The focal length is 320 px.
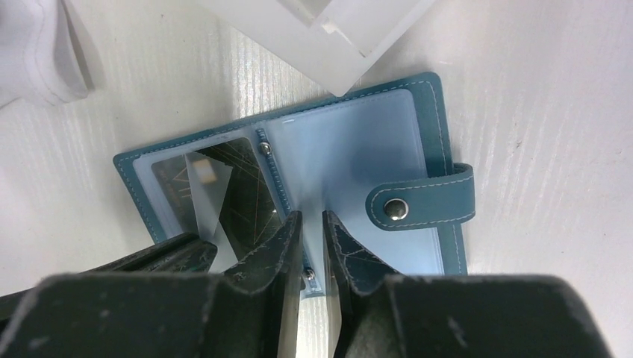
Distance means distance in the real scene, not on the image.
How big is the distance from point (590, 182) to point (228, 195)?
165mm

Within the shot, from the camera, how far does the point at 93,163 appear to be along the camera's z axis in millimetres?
169

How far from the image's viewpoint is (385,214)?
0.14 metres

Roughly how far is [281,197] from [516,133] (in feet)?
0.35

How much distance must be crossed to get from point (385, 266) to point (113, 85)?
0.488 feet

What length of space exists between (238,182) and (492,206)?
0.12 metres

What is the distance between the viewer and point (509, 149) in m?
0.14

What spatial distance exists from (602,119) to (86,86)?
0.23 m

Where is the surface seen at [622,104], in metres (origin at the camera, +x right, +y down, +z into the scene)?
(0.122, -0.030, 0.127)

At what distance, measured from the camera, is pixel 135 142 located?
0.16 metres

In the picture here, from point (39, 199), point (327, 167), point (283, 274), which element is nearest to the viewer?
point (283, 274)

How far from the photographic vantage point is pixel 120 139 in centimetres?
16.2

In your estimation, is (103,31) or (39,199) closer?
(103,31)

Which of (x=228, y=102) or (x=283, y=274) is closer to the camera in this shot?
(x=283, y=274)

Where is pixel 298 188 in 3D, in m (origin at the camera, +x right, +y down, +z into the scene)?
(-0.008, 0.004, 0.156)

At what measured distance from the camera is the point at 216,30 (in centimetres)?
13.6

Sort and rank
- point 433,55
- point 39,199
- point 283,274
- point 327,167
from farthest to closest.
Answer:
point 39,199, point 327,167, point 433,55, point 283,274

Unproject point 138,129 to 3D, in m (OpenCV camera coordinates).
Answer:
(-0.087, -0.025, 0.158)

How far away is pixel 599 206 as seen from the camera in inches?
5.61

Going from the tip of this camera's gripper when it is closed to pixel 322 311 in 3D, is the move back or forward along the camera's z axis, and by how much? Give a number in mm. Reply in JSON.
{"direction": "forward", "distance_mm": 36}

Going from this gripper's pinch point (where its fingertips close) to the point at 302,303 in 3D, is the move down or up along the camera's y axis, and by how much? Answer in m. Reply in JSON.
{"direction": "down", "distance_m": 0.054}

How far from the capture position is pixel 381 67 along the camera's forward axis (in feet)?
0.44

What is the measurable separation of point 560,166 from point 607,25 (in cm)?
5.5

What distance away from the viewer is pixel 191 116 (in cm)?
15.2

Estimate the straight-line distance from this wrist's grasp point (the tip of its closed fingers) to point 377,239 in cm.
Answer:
3.7

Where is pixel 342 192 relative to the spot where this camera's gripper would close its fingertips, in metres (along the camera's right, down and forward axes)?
(0.015, -0.011, 0.005)
